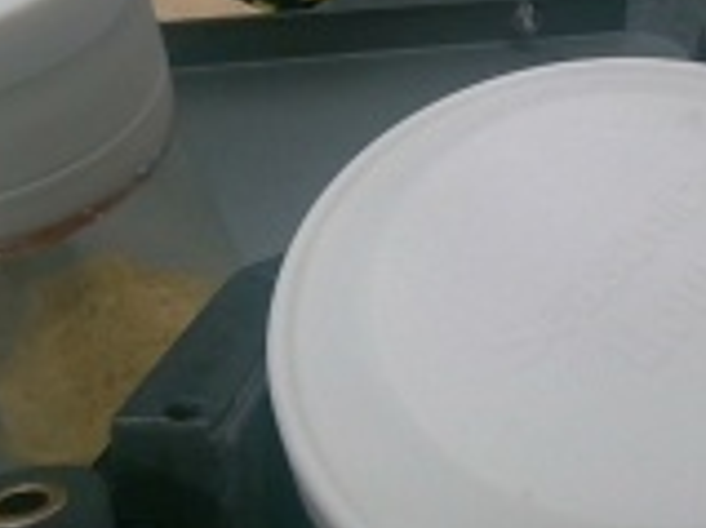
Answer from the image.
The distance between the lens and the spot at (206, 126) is 34.7 cm.
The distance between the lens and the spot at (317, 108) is 34.4 cm.
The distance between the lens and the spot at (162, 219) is 16.9 cm.
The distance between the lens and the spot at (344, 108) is 34.2 cm.
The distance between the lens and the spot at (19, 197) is 14.9 cm.
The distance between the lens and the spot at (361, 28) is 35.7 cm.
